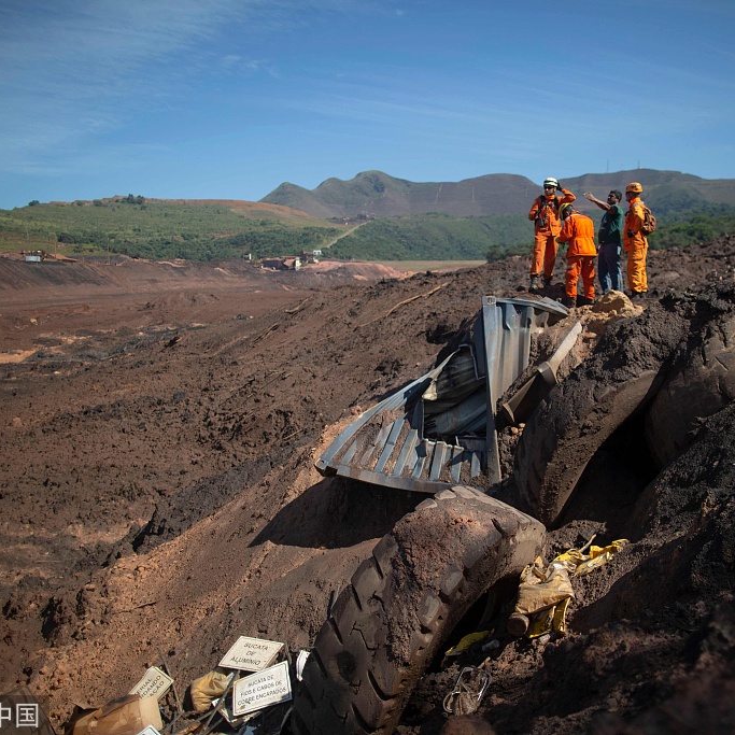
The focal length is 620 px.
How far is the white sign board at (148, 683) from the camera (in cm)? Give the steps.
Edge pixels: (163, 671), (143, 698)
True size ≈ 24.2 cm
Size in the image = √((163 − 143)² + (698 − 671)²) = 34 px
Depth = focal length × true size ÷ size in the image = 620 × 24.2 ÷ 34 = 441.3 cm
